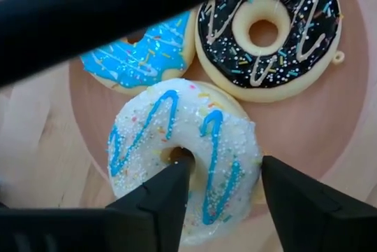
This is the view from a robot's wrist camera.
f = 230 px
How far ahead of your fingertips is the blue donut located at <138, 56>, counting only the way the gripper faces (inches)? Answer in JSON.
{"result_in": 1.9}
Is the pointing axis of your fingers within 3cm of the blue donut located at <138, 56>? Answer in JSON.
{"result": false}
